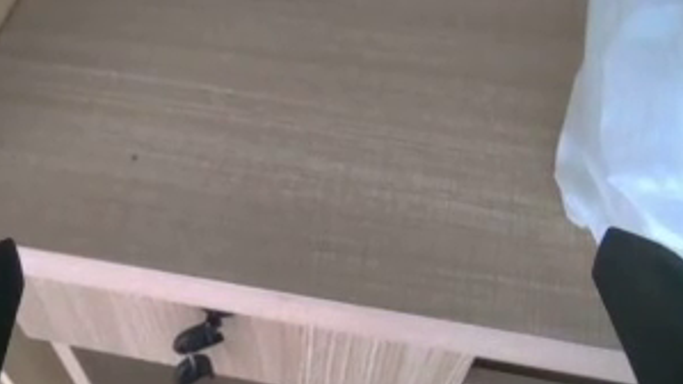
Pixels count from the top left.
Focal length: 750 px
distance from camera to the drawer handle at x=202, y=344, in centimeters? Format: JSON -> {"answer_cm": 40.5}
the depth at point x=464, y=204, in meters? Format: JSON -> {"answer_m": 0.411}
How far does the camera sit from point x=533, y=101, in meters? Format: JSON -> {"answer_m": 0.464}
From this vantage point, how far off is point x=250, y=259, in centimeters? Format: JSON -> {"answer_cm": 37.7}
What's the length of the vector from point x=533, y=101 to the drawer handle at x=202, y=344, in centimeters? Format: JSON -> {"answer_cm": 24.1}
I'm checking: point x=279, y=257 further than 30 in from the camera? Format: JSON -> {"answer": false}
